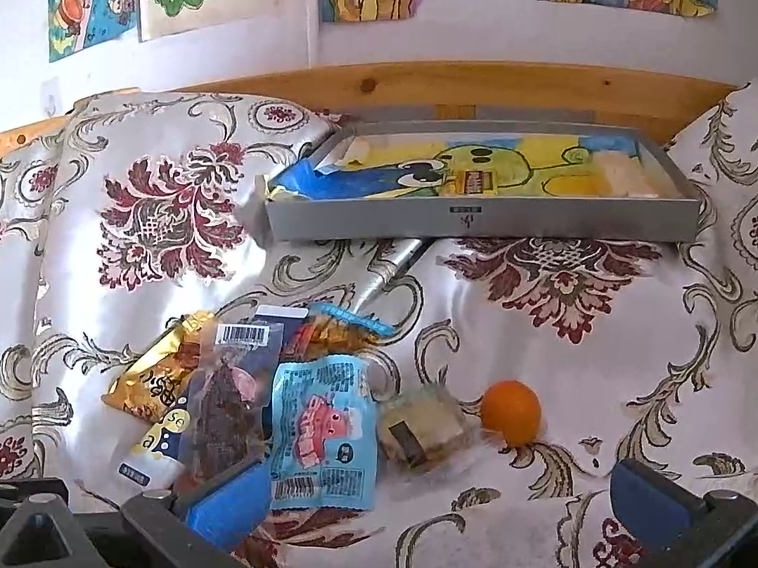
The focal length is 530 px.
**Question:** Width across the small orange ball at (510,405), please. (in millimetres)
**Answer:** 37 mm

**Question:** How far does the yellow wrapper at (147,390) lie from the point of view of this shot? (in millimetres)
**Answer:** 297 mm

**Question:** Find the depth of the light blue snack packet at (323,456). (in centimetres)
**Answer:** 26.2 cm

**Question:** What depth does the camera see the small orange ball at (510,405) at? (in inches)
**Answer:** 11.0 in

